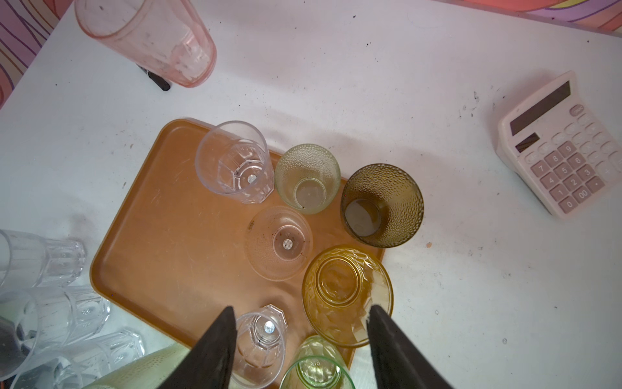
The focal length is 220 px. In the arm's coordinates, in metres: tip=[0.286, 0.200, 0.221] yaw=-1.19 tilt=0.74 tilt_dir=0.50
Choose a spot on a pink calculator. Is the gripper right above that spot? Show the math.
Pink calculator: pixel (556, 145)
Going straight down, the gripper lands at: (309, 285)
Error right in the image ≈ 0.314 m
Error up in the image ≈ 0.152 m
Image right, in the arm's axes = (cos(yaw), sin(yaw)) = (cos(-1.19), sin(-1.19)) = (0.372, -0.928)
Image up, in the arm's axes = (-sin(yaw), cos(yaw)) = (0.928, 0.372)
Move = error right × image right + error up × image up = 0.314 × (0.372, -0.928) + 0.152 × (0.928, 0.372) = (0.258, -0.235) m
Target = tip + move = (0.286, 0.200) + (0.258, -0.235) = (0.544, -0.035) m
Distance to move = √(0.258² + (-0.235)²) = 0.349 m
Lined up (within 0.02 m)? 0.349 ≥ 0.02, so no
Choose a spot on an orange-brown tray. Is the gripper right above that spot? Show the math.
Orange-brown tray: pixel (171, 268)
Going straight down, the gripper lands at: (309, 285)
Error right in the image ≈ -0.201 m
Error up in the image ≈ 0.010 m
Image right, in the arm's axes = (cos(yaw), sin(yaw)) = (cos(-1.19), sin(-1.19)) = (0.372, -0.928)
Image up, in the arm's axes = (-sin(yaw), cos(yaw)) = (0.928, 0.372)
Move = error right × image right + error up × image up = -0.201 × (0.372, -0.928) + 0.010 × (0.928, 0.372) = (-0.065, 0.190) m
Target = tip + move = (0.286, 0.200) + (-0.065, 0.190) = (0.221, 0.390) m
Distance to move = √((-0.065)² + 0.190²) = 0.201 m
Lined up (within 0.02 m)? 0.201 ≥ 0.02, so no
